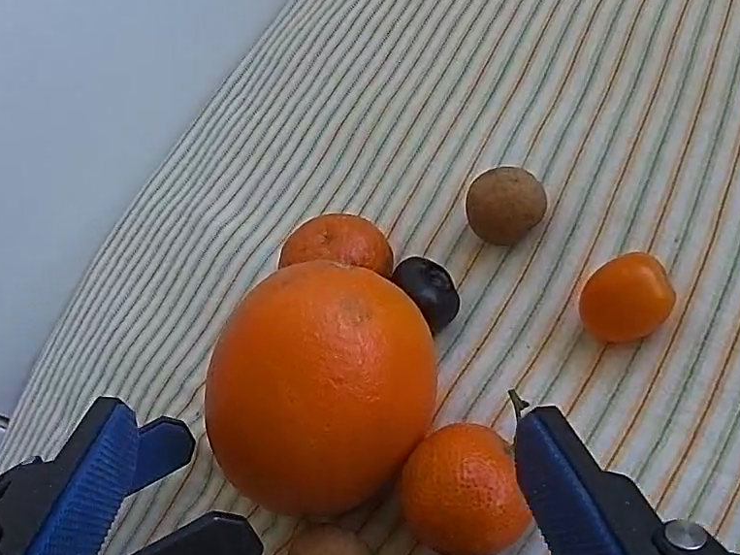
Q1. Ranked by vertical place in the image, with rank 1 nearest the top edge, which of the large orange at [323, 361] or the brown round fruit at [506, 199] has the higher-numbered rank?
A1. the large orange

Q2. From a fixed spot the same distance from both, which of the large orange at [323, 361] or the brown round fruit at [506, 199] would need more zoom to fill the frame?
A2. the brown round fruit

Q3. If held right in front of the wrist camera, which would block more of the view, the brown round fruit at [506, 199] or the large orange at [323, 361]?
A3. the large orange

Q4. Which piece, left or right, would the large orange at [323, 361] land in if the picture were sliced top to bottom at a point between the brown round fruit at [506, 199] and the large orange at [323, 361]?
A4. left

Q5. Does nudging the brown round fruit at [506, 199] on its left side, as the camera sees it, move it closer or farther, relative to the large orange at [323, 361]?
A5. farther

